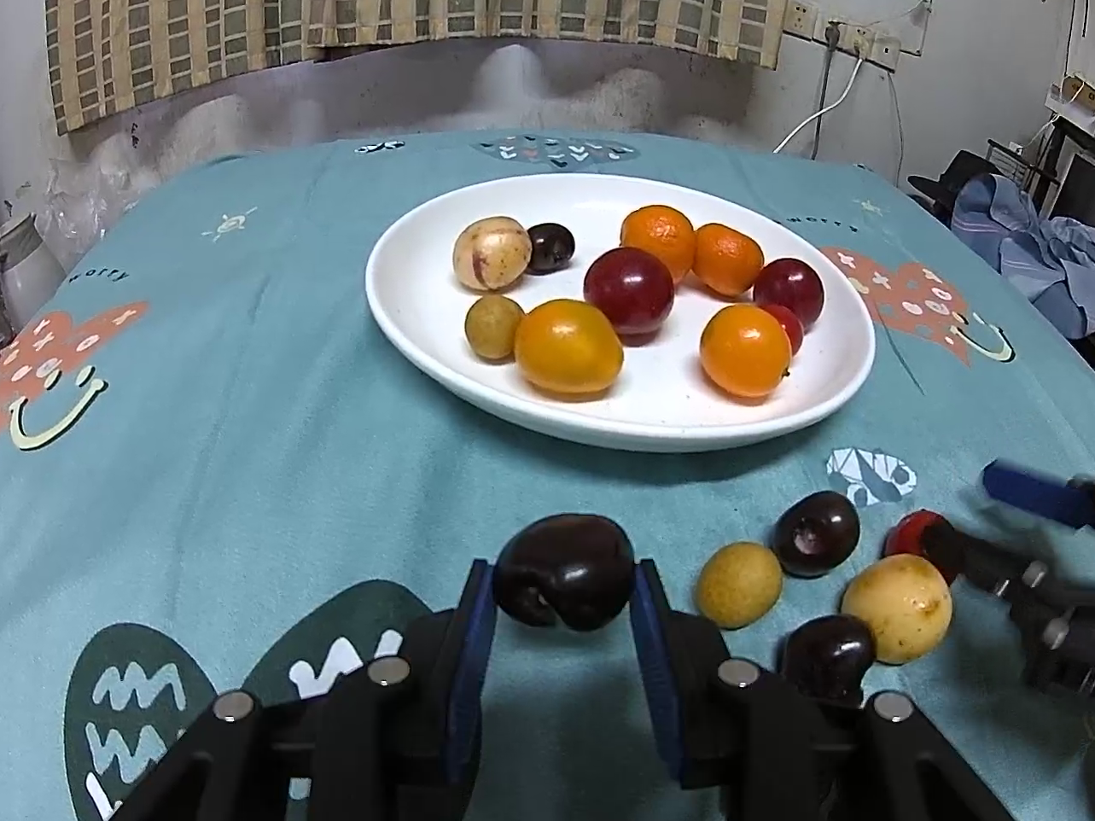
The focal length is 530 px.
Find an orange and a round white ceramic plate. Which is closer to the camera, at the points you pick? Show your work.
Orange: at (657, 230), depth ≈ 25.2 cm
Round white ceramic plate: at (662, 404), depth ≈ 21.5 cm
Compare the depths: 21.5 < 25.2
Closer to the camera: round white ceramic plate
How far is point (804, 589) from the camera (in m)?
0.162
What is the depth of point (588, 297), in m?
0.231
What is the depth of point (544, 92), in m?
0.857
